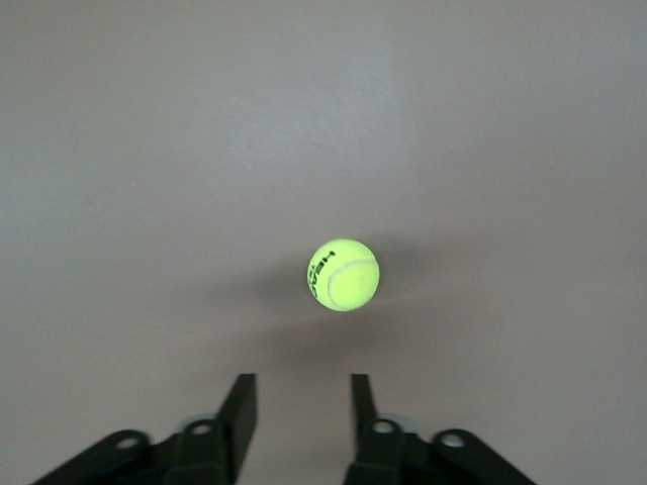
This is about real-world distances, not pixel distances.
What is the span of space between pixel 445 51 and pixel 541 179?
14.7cm

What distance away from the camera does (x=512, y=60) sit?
34.4 centimetres

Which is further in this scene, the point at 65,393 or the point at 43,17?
the point at 65,393

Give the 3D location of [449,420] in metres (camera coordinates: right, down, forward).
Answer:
(0.126, 0.179, 0.401)

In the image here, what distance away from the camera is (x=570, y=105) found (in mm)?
351

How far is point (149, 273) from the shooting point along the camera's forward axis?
371mm

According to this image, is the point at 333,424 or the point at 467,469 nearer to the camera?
the point at 467,469

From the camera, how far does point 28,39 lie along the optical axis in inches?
13.21

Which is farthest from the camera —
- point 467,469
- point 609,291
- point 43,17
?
point 609,291

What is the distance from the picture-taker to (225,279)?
37.3cm

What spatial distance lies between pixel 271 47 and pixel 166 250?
20.6 centimetres

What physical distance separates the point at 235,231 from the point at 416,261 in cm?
17.3

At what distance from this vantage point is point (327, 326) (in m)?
0.383

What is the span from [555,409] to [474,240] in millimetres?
201

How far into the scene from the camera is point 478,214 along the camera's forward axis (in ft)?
1.204

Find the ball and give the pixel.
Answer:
(342, 273)

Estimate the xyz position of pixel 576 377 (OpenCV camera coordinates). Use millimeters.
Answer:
(255, 133, 396)

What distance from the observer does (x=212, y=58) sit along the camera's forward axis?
34.0 cm
